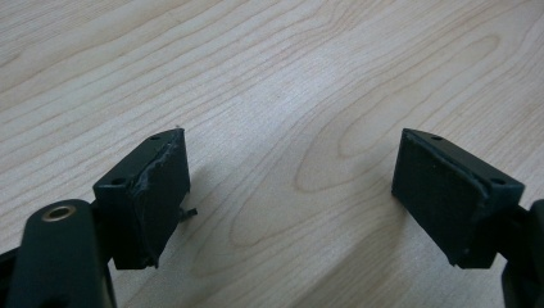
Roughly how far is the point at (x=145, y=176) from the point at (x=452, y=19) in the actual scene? approximately 15.9 centimetres
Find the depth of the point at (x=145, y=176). approximately 6.6 centimetres
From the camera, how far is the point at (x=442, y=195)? approximately 7.2 centimetres
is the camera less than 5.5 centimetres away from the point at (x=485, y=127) no
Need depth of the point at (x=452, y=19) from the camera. approximately 13.9 centimetres
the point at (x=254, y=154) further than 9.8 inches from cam no
